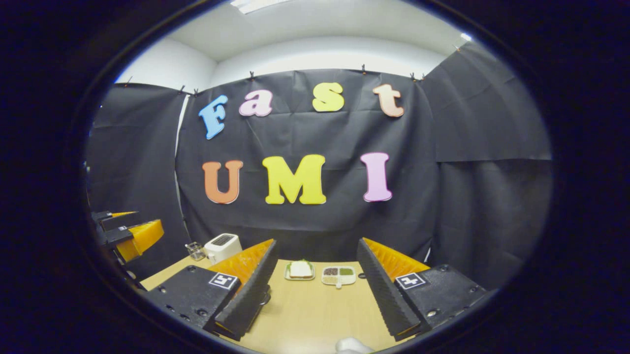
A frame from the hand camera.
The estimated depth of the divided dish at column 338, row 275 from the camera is 608 mm.
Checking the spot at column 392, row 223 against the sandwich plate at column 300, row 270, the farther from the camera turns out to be the spot at column 392, row 223.
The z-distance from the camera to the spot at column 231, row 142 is 820 mm.
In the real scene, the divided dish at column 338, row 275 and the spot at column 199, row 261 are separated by 751 mm, point to point.
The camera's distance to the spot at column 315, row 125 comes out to 858 mm.
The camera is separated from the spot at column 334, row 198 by 862 mm.
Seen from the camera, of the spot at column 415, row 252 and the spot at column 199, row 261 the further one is the spot at column 415, row 252.
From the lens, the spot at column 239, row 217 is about 826 mm away.
